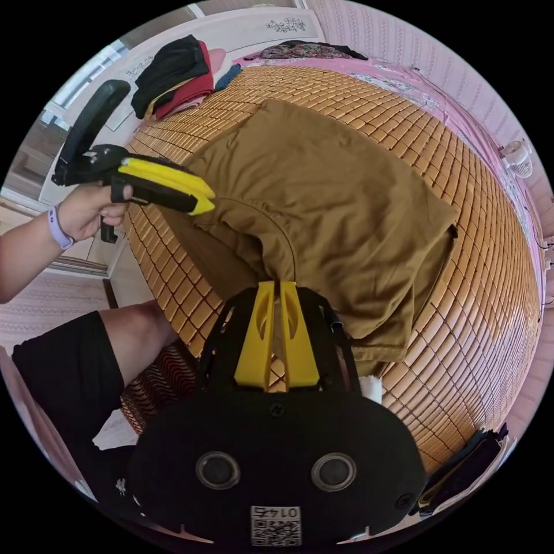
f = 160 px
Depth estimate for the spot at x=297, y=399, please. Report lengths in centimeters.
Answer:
4.6 cm
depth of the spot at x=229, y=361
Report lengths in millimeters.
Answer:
65 mm
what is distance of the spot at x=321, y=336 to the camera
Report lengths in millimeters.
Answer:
75 mm
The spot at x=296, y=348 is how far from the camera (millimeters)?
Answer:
71 mm
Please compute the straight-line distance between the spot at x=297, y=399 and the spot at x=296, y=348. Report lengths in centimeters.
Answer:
2.6 cm
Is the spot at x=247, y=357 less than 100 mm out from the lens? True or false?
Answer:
true
